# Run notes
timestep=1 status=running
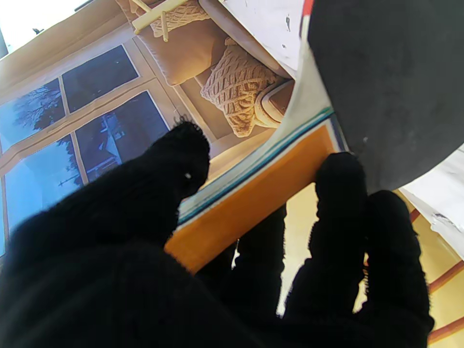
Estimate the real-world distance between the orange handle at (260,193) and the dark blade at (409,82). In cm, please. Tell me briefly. roughly 8.9 cm
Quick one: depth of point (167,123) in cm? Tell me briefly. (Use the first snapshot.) Around 61.6 cm.
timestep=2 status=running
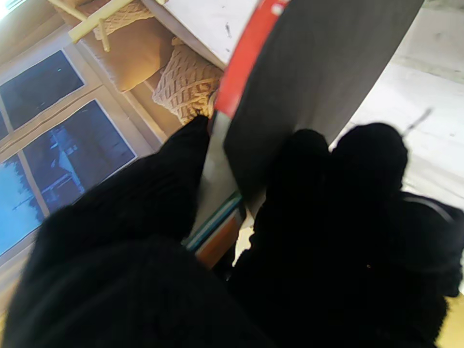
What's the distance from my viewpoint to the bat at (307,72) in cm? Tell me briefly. 8.8 cm from the camera.
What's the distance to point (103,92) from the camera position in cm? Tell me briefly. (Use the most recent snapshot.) Depth: 67.7 cm.
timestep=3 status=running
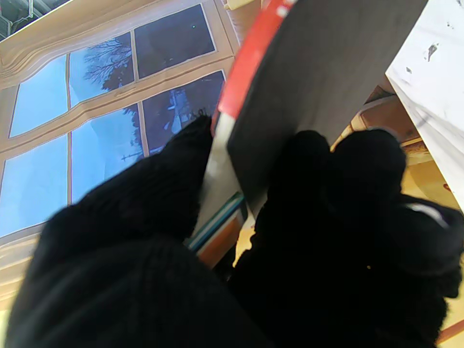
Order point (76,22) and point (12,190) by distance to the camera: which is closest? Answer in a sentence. It's point (12,190).
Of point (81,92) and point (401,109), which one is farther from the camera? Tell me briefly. Farther: point (81,92)
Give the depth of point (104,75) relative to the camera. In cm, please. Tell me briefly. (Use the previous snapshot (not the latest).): Maybe 70.3 cm.
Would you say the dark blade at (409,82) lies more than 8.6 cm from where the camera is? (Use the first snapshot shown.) Yes.
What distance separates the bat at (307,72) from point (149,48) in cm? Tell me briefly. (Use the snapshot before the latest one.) Best guess: 73.6 cm.
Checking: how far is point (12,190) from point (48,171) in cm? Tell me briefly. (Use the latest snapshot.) Somewhere around 10.7 cm.
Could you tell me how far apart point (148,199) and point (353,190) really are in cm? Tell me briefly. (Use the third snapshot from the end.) Around 7.9 cm.
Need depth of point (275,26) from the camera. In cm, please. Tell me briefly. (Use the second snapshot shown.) Somewhere near 6.5 cm.
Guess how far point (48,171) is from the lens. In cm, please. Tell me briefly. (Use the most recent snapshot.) Approximately 65.0 cm.
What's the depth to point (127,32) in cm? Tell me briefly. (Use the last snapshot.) Looks like 79.5 cm.
